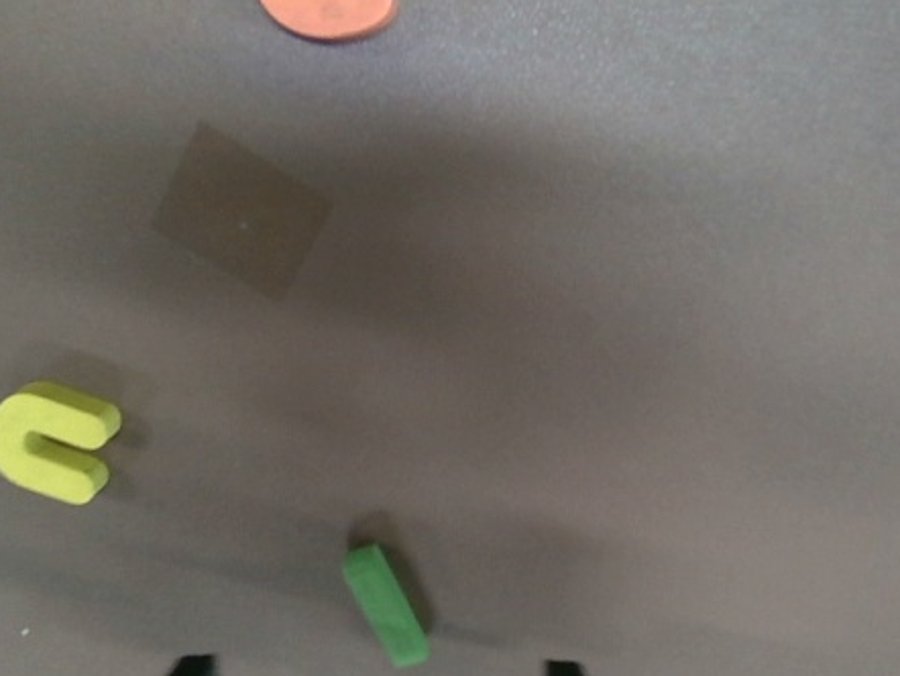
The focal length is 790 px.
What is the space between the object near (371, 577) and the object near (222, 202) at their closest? 2.3 in
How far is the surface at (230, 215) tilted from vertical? 90 deg
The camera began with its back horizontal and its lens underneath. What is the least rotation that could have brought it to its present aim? 16 deg
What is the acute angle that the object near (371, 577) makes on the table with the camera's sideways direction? 67 deg
